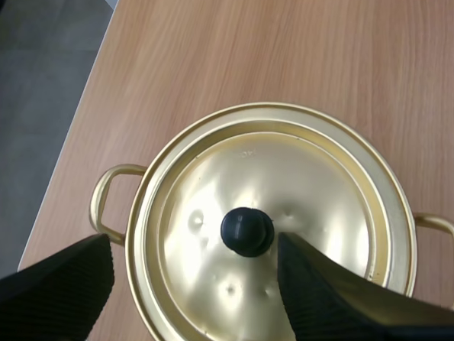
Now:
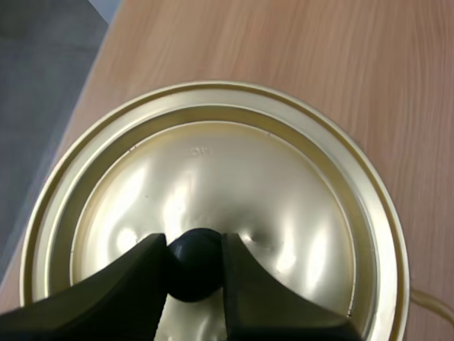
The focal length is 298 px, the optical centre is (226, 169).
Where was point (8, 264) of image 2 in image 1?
hidden
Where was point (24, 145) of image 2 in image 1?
[40, 148]
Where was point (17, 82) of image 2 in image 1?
[31, 89]
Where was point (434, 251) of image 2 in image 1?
[445, 177]
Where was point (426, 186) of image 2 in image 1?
[433, 117]
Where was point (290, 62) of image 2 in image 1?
[291, 15]
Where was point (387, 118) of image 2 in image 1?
[391, 57]
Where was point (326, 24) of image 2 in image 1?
out of view
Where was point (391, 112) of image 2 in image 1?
[393, 51]
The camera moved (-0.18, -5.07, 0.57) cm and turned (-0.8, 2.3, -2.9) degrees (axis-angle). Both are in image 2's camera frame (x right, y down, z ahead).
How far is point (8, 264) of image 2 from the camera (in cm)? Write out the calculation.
Match in image 1: hidden, so can't triangulate
Estimated depth ~ 116.0 cm
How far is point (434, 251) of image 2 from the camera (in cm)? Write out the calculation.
Match in image 1: (445, 177)
Lens distortion: small
Corrected for the turn = (445, 177) rotated by (0.8, -2.3, 2.9) degrees = (426, 183)
Parallax in y = 183 - 251 = -68 px
Pixels from centre = 183 - 169 = 14 px
Depth = (focal length * move down - pixels from centre * move ahead) / parallax = (298 * (-5.07) - 14 * 0.57) / (-68) = (-1510.86 - 7.98) / (-68) = -1518.84 / (-68) = 22.3 cm
